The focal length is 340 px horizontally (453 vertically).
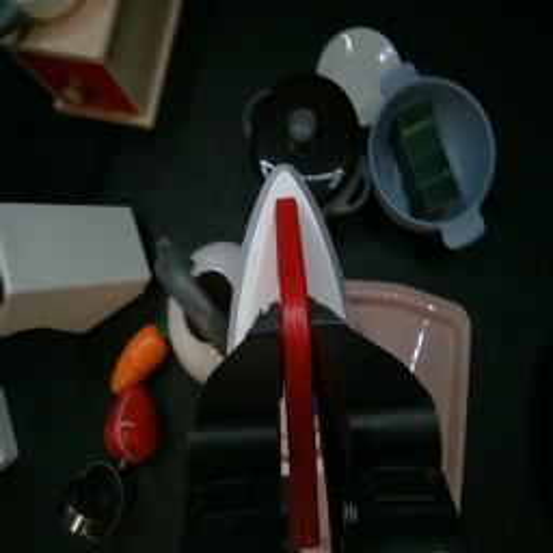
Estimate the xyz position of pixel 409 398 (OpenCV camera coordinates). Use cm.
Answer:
(2.9, 2.0, 7.4)

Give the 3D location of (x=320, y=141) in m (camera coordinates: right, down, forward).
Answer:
(0.041, -0.097, 0.330)

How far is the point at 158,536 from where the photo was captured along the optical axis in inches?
14.67

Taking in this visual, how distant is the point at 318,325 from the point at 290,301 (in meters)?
0.011

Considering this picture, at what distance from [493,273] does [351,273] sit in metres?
0.155

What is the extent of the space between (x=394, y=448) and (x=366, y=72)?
16.36 inches

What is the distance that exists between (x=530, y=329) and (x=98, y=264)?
0.454 m

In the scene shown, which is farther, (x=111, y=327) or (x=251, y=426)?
(x=111, y=327)

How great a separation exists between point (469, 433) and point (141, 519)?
363mm

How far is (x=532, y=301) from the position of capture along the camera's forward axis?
1.179 ft

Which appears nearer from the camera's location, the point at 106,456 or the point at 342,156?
the point at 342,156

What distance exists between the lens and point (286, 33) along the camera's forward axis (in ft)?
1.498

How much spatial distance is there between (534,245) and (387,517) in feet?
1.326

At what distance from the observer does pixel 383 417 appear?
72 mm

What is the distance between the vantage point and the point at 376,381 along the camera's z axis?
0.080 metres

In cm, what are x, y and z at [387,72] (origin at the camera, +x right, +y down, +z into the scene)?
(13.4, -18.6, 41.3)

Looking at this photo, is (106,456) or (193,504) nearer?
(193,504)

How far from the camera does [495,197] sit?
0.383 meters

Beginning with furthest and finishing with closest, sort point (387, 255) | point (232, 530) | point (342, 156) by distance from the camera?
1. point (387, 255)
2. point (342, 156)
3. point (232, 530)

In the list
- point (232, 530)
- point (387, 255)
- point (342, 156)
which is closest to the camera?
point (232, 530)

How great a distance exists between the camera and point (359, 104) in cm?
40.8

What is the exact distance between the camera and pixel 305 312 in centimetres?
11.1

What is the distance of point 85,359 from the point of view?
0.417m
